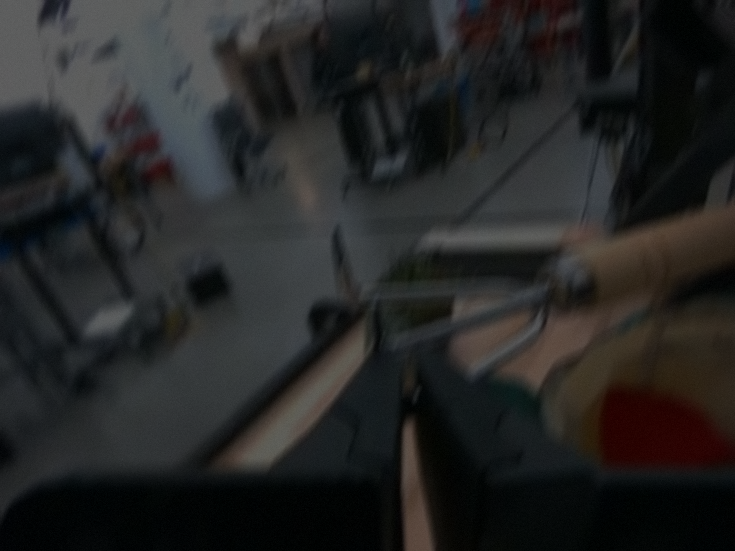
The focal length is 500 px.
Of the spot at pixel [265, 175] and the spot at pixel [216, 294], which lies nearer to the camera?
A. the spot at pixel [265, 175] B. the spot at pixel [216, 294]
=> B
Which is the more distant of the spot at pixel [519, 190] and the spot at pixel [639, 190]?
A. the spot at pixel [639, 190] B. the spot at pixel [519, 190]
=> B
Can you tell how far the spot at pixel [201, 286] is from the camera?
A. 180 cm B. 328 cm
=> B
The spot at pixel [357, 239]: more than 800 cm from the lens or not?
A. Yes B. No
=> B
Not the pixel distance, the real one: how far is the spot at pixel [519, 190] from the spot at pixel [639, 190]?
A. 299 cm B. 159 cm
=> A
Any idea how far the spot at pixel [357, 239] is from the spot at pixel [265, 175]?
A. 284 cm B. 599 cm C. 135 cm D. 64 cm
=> A
